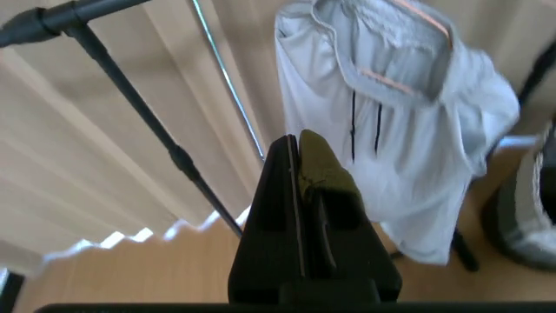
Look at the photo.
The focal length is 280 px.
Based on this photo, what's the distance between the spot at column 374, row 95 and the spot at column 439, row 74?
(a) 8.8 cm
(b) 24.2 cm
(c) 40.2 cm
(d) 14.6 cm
a
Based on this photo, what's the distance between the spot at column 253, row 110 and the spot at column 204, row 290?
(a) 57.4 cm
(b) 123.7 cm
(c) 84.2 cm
c
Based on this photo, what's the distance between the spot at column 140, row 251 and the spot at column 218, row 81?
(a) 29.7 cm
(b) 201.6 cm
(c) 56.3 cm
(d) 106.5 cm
d
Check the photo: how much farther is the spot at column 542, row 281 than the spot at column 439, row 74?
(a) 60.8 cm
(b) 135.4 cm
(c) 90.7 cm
a
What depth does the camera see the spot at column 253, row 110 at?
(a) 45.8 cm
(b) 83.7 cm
b
